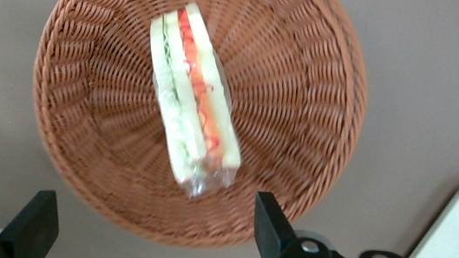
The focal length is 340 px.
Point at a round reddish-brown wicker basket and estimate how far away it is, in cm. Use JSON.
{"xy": [87, 137], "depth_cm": 34.4}
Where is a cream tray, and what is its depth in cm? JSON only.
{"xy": [443, 250], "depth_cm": 37.1}
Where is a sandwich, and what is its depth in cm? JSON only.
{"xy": [192, 102], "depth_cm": 24.7}
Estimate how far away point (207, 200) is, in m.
0.35
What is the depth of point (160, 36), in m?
0.29
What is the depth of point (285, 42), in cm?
31.7
